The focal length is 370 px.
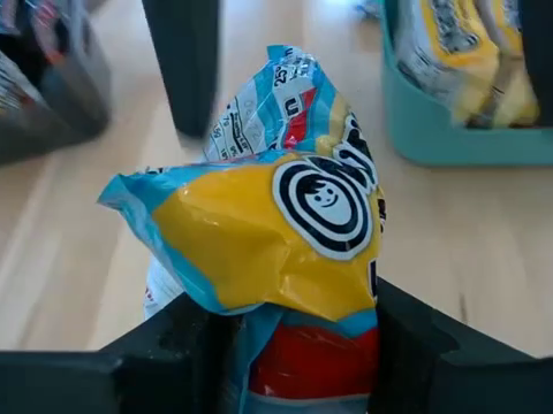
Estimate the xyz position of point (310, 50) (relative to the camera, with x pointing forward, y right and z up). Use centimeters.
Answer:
(37.9, 3.4, 15.8)

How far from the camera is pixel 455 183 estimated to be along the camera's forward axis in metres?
0.284

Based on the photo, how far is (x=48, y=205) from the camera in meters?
0.302

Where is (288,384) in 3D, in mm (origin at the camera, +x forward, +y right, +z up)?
(72, 2, -34)

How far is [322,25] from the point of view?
1.309ft

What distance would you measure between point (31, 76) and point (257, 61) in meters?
0.203

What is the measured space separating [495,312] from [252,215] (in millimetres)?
225

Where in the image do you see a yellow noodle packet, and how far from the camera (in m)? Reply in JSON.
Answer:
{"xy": [270, 236], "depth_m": 0.065}

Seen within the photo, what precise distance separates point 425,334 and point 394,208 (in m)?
0.220

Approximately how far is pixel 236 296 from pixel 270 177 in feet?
0.076

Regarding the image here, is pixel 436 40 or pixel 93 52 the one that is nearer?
pixel 436 40

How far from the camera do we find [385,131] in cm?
31.6

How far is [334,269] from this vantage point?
0.069 metres

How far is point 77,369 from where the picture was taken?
0.110 ft

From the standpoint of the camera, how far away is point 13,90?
28.9 centimetres

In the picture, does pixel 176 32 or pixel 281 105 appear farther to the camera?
pixel 281 105

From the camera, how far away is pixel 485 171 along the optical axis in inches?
11.32

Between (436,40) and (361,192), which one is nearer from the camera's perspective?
(361,192)
